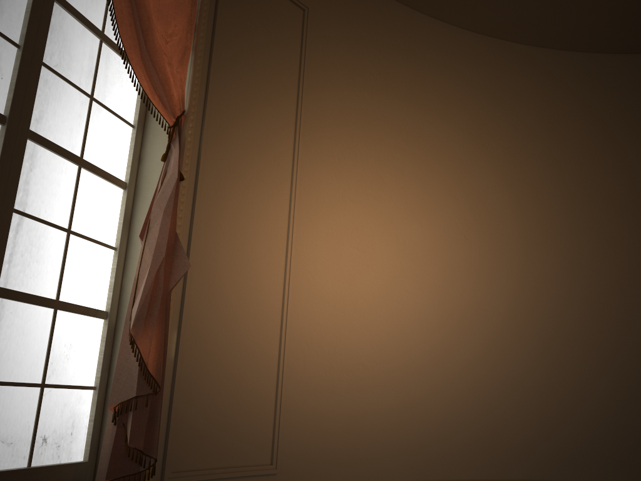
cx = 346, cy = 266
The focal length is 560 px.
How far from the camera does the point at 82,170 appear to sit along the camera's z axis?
240 centimetres

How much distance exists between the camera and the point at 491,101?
14.3ft

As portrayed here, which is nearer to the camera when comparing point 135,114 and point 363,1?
point 135,114

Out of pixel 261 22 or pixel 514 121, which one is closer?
pixel 261 22

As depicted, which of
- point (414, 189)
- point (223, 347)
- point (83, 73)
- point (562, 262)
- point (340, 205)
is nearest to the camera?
point (83, 73)

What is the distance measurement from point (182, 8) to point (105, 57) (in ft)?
1.56

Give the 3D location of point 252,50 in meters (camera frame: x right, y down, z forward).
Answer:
(-0.53, -1.22, 3.13)

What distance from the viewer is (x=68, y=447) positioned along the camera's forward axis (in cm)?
228

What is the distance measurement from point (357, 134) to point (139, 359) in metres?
2.13

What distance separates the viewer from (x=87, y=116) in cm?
244

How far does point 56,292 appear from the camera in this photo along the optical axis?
2.25m

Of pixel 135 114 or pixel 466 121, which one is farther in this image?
pixel 466 121

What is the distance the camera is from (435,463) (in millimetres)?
3541

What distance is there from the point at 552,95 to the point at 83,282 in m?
3.80

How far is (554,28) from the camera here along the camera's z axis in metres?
4.36

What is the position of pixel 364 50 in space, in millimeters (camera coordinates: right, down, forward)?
(124, -1499, 3858)

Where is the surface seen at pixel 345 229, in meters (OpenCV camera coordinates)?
(0.00, -0.23, 3.49)

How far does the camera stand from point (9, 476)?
2.00 metres

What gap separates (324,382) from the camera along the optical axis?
10.5ft

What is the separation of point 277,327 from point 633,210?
2995 mm

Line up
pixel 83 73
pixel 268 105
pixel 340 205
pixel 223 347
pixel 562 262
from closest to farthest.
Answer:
pixel 83 73, pixel 223 347, pixel 268 105, pixel 340 205, pixel 562 262

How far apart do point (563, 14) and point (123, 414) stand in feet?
13.4

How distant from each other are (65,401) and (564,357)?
3.23m
